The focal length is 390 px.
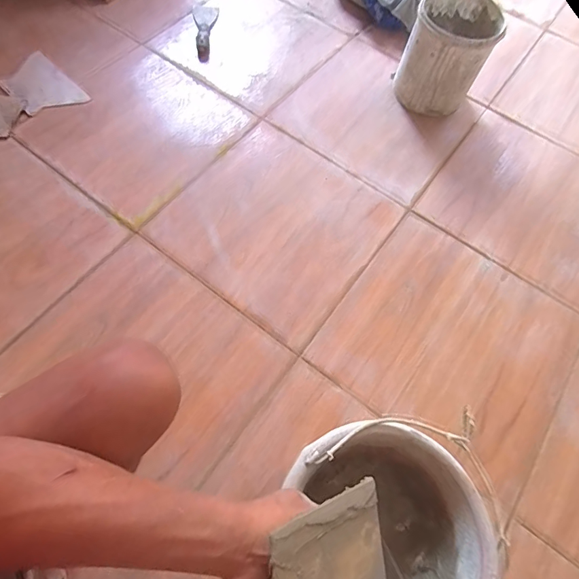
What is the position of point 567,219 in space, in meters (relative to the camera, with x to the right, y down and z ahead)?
(0.574, -0.147, 0.828)

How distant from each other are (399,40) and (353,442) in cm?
97.9

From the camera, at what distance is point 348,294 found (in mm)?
731

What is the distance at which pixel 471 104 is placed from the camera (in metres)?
0.93

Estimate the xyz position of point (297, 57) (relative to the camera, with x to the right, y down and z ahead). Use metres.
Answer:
(0.019, -0.573, 0.947)

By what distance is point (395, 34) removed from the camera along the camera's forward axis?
3.228 feet

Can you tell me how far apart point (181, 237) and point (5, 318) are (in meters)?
0.33

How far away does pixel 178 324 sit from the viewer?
67.9 centimetres

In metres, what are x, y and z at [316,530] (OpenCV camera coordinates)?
(0.021, 0.192, 0.323)

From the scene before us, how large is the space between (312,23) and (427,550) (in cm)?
114.3

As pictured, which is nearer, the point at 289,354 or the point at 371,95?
the point at 289,354

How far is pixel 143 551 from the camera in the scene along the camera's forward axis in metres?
0.29

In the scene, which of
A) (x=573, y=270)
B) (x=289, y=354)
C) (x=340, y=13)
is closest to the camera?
(x=289, y=354)

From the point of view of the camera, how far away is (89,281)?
692mm

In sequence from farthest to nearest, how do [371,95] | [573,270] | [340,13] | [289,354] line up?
[340,13] → [371,95] → [573,270] → [289,354]

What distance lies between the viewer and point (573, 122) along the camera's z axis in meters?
0.92

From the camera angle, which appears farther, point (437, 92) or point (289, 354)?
point (437, 92)

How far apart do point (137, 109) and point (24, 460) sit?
0.79 m

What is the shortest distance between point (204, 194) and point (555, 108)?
852 millimetres

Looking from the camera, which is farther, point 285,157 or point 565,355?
point 285,157

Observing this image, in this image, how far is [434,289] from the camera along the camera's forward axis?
745mm

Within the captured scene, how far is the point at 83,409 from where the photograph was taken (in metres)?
0.32

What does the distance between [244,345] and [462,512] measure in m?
0.38
